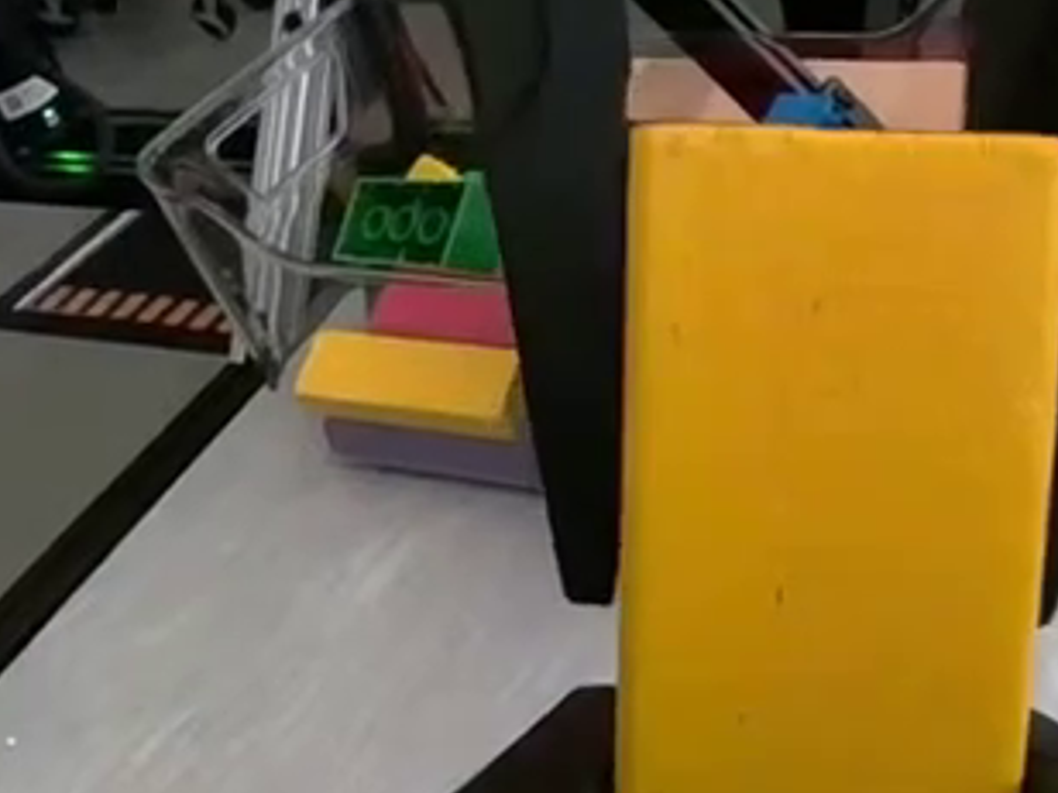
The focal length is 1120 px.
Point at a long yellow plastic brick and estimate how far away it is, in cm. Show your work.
Location: (843, 252)
Endpoints: (625, 542), (1044, 556)
Apparent span = √((1044 - 625)² + (556 - 542)²) = 419 px
Actual span ≈ 2.9 cm
Distance from the camera = focal length · actual span / apparent span = 1120 · 2.9 / 419 = 7.8 cm
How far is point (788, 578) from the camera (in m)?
0.078
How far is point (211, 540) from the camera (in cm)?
36.1
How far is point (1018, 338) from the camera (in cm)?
7.4
